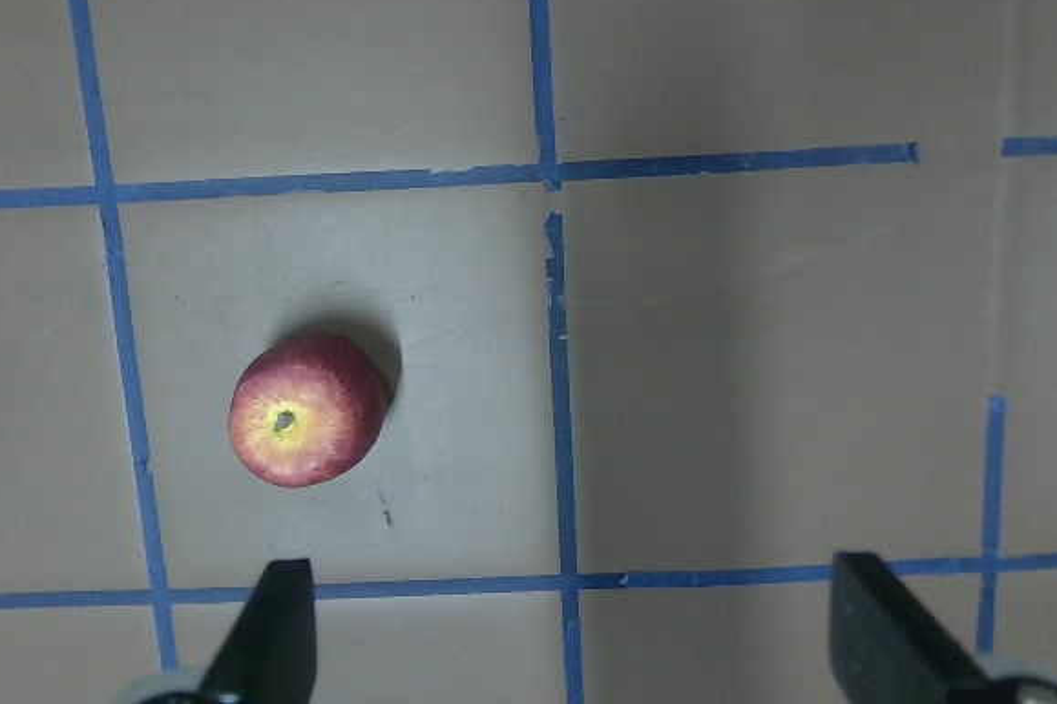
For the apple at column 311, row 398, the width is 8 cm.
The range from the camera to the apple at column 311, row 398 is 41 cm.
